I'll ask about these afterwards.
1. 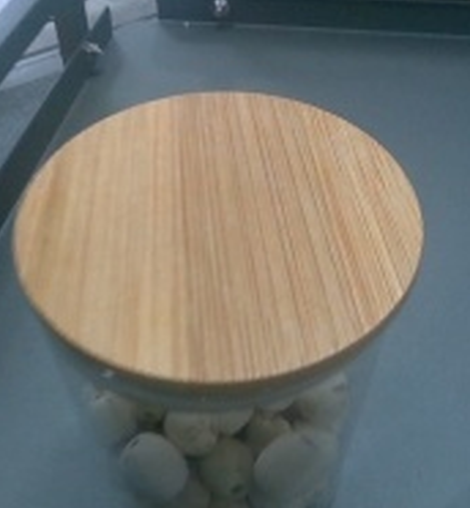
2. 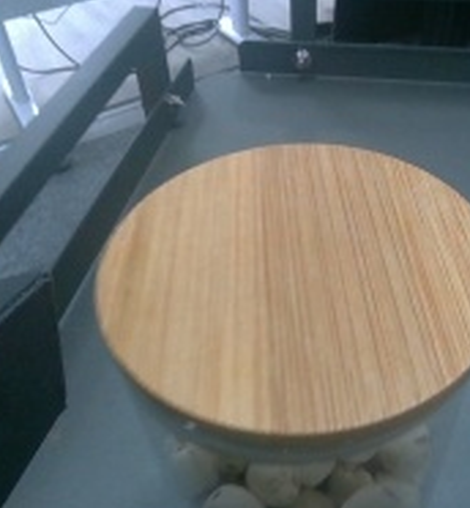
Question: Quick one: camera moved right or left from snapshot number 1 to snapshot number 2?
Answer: Left.

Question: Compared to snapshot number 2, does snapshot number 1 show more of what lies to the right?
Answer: Yes.

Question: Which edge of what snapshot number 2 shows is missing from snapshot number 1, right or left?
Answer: Left.

